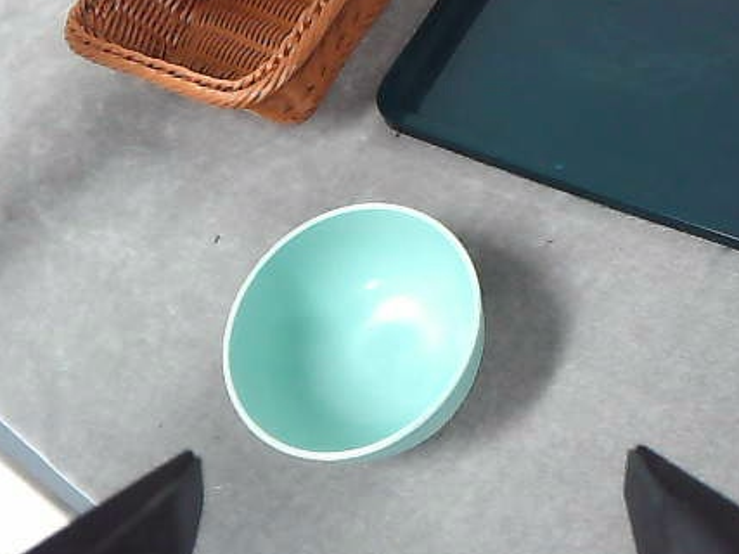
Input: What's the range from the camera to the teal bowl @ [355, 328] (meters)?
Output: 0.386
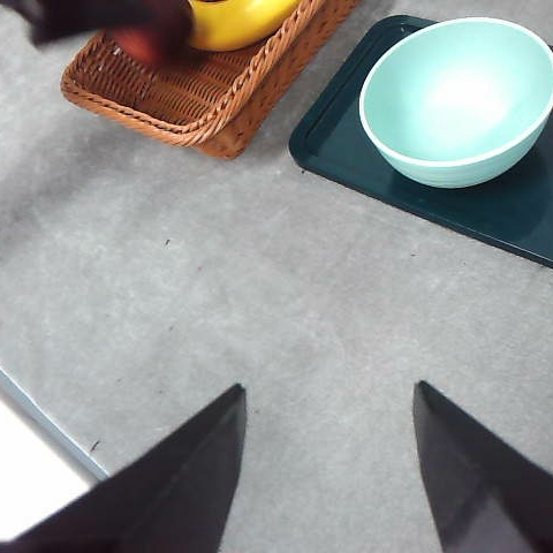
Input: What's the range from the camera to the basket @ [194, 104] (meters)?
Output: 0.469
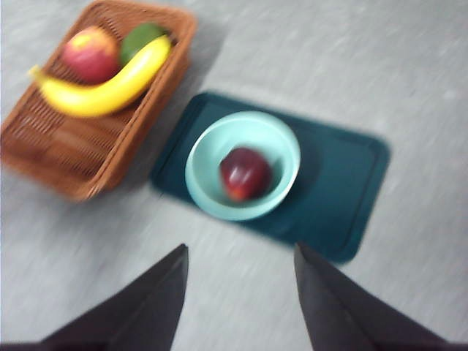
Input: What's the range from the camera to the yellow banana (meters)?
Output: 0.436
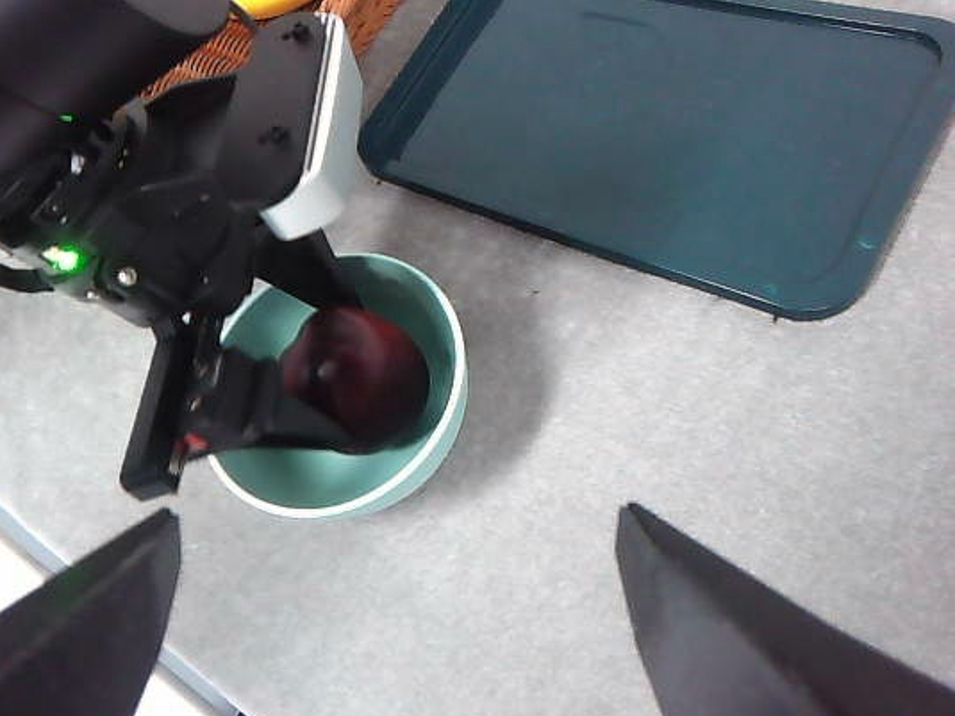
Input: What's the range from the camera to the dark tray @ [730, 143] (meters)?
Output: 0.377
